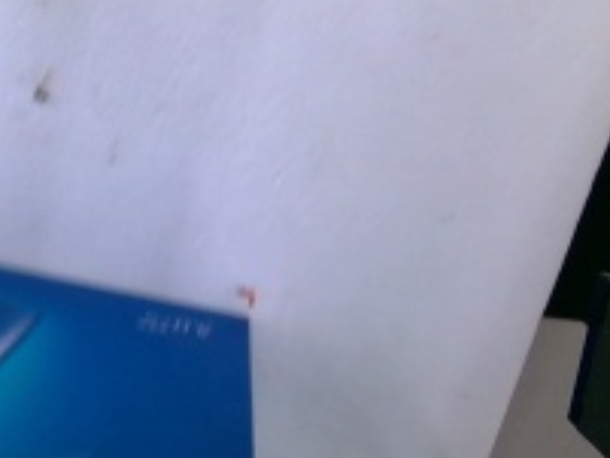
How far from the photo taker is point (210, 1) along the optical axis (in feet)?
0.959

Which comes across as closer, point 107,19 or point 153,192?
point 107,19

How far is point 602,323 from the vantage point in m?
0.101

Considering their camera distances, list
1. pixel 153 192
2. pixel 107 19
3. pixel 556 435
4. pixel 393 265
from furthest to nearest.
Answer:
pixel 556 435, pixel 393 265, pixel 153 192, pixel 107 19

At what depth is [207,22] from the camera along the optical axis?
294mm

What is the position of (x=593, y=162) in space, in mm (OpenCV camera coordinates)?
(130, -30, 329)

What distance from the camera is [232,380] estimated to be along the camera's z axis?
259mm

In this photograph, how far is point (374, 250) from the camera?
328 millimetres

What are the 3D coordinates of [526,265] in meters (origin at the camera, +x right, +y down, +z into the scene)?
(0.105, 0.018, 0.338)

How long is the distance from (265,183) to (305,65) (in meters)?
0.056

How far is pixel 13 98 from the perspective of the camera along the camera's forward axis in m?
0.292

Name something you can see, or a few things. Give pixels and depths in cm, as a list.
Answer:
- box wall (62, 404): 20.7 cm

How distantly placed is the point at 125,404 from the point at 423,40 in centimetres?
20.2

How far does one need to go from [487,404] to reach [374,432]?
60mm

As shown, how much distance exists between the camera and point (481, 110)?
12.48 inches

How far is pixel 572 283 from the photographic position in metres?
0.421

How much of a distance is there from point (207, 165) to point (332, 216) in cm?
6.4

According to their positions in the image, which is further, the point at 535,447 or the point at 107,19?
the point at 535,447
